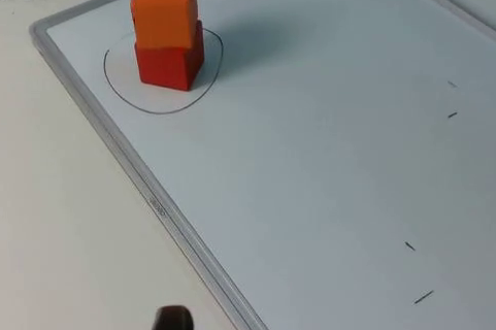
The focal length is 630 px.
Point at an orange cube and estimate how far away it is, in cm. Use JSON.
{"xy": [164, 2], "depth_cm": 53.5}
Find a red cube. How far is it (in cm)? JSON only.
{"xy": [166, 67], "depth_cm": 59.0}
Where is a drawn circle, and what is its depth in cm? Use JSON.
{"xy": [155, 100], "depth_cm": 60.3}
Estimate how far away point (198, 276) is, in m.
0.481
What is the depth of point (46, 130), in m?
0.598
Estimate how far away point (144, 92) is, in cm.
61.2
